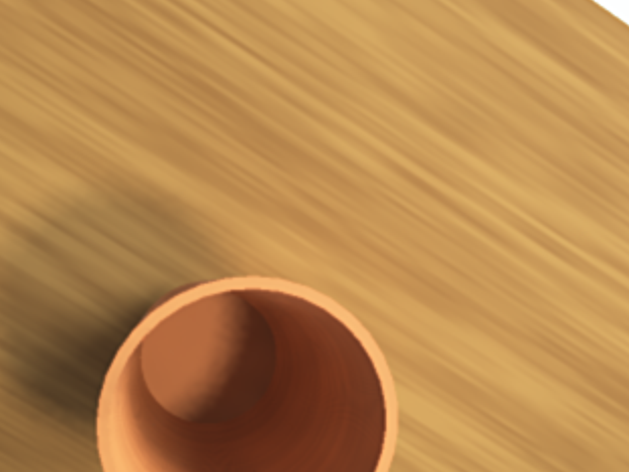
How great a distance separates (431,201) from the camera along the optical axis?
1.070 feet

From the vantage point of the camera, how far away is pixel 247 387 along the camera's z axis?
0.312 metres

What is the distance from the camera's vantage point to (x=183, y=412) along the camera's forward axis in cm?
30.7

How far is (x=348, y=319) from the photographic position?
227 millimetres

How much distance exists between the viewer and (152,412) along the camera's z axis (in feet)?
0.951

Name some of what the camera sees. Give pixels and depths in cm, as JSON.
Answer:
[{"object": "cup", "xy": [247, 422], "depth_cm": 30.4}]

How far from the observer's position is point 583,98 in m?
0.336

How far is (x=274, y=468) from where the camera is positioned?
0.269 meters
